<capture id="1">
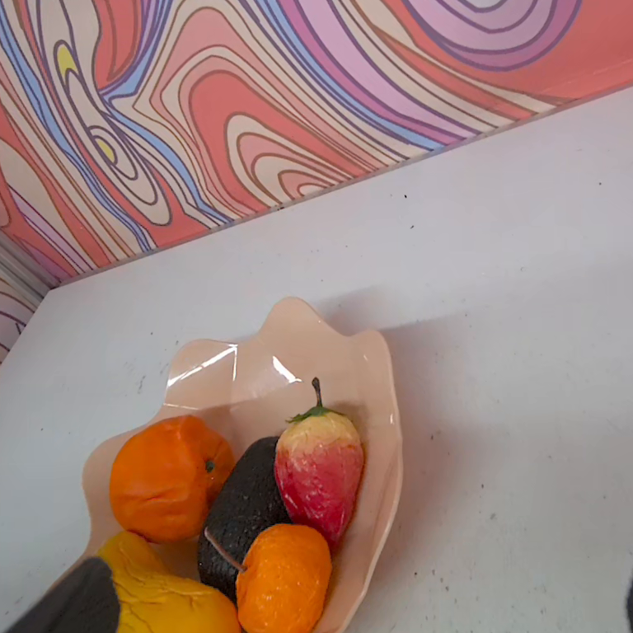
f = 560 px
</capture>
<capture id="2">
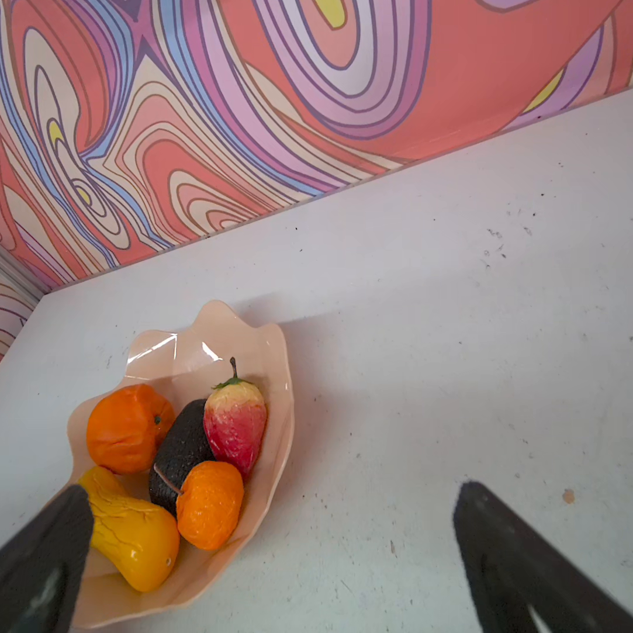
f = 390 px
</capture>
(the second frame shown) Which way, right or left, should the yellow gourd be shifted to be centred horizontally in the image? right
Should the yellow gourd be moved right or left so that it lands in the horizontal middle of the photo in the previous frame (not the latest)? right
